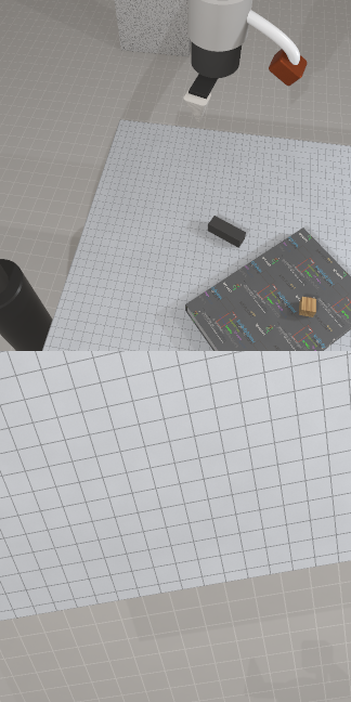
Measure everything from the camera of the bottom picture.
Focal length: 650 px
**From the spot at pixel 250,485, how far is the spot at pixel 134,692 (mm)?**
It comes to 1080 mm.

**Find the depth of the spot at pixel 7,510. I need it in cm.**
The depth is 40.9 cm.

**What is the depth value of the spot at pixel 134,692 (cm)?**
About 140.6 cm.

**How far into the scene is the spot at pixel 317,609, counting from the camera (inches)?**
Estimated at 50.5 in.

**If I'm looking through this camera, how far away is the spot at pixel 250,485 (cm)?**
The spot at pixel 250,485 sits about 40.4 cm away.

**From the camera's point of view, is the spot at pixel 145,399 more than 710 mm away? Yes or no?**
no

